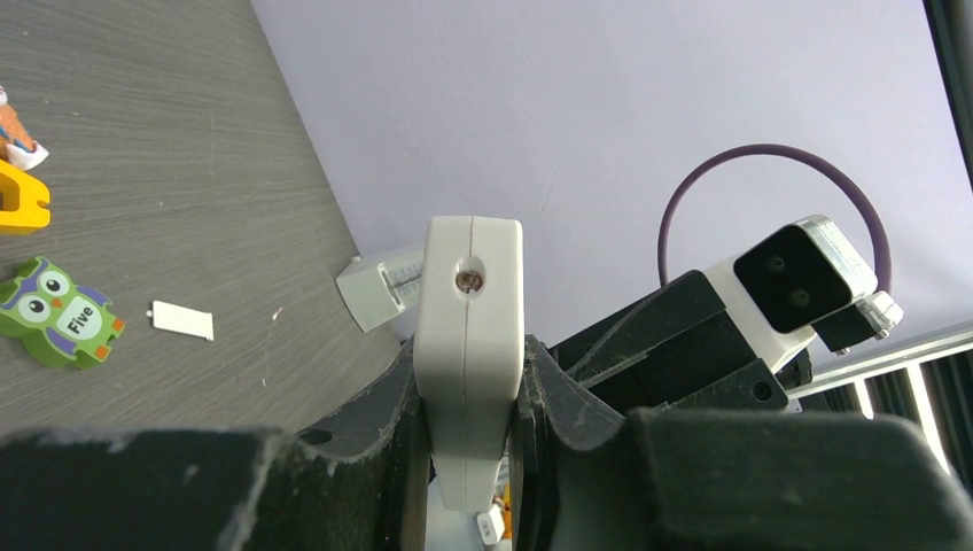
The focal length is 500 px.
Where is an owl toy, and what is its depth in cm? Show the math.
Position in the image: (55, 315)
Edges: (32, 354), (75, 286)
Apparent span = sqrt((75 - 32)**2 + (354 - 286)**2) = 80 px
Physical span ~ 4.9 cm
Distance = focal length * physical span / apparent span = 500 * 4.9 / 80 = 30.6 cm
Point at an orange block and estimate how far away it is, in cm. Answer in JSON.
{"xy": [25, 215], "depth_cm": 32.0}
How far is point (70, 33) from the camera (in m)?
0.42
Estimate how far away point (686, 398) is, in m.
0.20
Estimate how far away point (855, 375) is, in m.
0.78
